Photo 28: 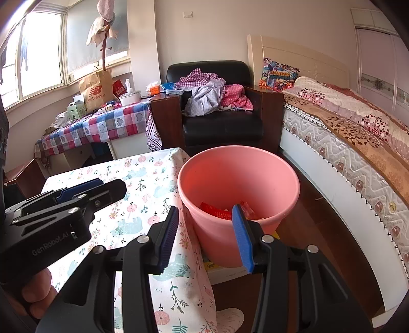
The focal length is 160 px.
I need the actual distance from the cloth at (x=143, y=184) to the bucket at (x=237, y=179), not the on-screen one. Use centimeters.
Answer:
23.1 cm
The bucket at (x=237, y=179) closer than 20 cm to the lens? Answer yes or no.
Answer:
No
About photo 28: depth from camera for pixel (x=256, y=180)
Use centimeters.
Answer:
37.7 cm
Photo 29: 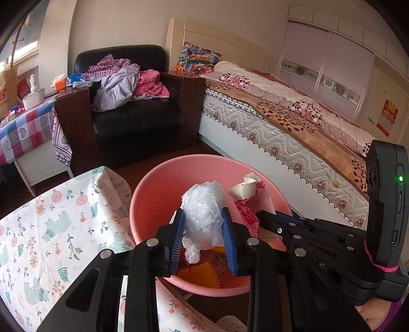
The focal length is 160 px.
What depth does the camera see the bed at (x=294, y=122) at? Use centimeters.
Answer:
66.4 cm
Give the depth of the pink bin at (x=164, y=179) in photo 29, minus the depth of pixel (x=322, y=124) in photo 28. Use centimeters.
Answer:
-41.2 cm
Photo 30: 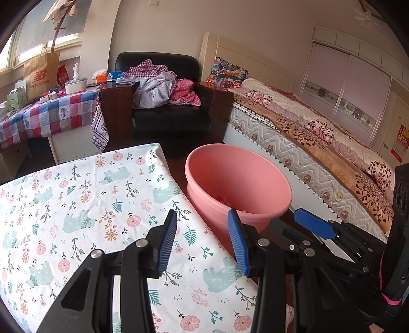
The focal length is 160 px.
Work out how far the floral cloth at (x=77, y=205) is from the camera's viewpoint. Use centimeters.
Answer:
20.4 cm
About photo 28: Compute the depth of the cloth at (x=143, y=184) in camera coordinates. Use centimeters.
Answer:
33.3 cm
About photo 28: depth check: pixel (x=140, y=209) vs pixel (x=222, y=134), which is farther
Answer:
Pixel (x=222, y=134)
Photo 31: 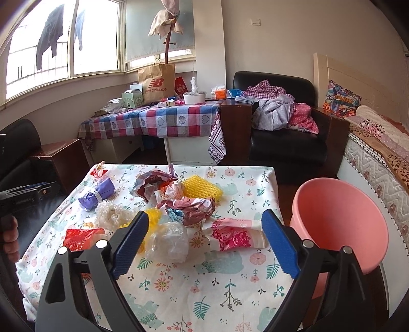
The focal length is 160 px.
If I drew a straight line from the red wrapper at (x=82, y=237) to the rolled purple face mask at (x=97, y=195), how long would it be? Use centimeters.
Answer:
13.8 cm
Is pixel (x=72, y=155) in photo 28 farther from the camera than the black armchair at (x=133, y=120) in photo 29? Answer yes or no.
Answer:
Yes
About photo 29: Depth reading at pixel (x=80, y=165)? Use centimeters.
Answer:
68.1 cm
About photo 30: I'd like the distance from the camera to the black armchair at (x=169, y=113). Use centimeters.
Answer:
95.4 cm
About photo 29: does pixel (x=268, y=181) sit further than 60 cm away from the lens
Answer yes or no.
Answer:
No
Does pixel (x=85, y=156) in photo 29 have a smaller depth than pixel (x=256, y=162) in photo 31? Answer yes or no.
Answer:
Yes
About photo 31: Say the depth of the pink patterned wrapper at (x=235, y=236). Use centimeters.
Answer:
20.5 cm
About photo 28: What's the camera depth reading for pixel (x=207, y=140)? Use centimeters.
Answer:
101.6 cm
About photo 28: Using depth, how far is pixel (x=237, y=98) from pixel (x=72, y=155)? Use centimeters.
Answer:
154.0 cm
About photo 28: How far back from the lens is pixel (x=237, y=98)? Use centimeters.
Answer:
110.4 cm
